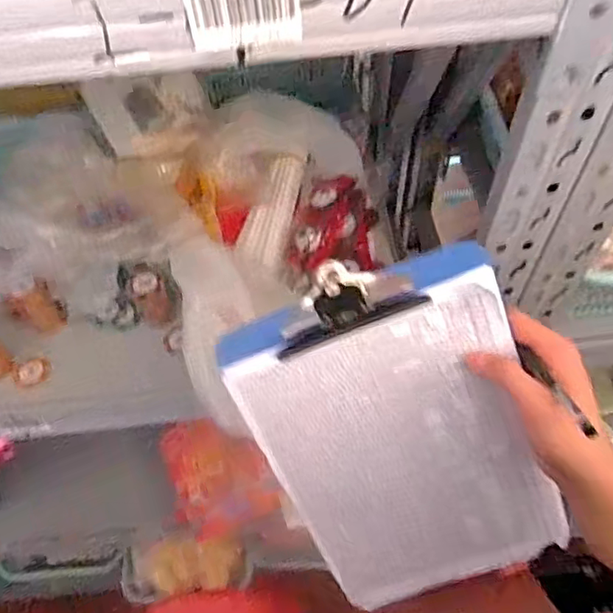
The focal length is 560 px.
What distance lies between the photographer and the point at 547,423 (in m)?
0.388

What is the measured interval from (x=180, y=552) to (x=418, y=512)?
0.891 metres

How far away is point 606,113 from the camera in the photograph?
344 mm

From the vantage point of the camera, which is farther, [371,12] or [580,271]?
[580,271]

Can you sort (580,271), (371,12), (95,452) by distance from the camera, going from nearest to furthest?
(371,12) < (580,271) < (95,452)

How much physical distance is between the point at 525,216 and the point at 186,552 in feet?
3.567

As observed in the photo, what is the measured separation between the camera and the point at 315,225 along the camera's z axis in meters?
0.663

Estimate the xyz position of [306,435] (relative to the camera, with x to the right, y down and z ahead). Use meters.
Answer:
(0.000, 0.105, 0.447)

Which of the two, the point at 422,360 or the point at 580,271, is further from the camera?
the point at 580,271

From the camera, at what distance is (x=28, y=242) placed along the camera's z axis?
55.4 centimetres

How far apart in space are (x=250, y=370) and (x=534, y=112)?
0.843ft

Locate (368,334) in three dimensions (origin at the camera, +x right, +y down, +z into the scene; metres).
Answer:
(0.046, 0.021, 0.413)

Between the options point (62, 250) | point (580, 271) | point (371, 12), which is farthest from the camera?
point (62, 250)

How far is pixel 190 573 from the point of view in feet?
3.954

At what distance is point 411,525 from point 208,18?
0.423 meters

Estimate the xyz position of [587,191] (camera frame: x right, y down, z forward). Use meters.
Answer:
(0.204, -0.083, 0.410)

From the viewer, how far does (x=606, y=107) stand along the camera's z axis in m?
0.340

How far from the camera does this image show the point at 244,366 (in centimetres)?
42.0

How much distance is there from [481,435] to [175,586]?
100.5 centimetres

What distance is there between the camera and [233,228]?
69.7 cm

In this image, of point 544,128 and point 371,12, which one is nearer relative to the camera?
point 371,12

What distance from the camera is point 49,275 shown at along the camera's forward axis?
57.7 centimetres

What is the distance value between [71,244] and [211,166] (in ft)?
0.768
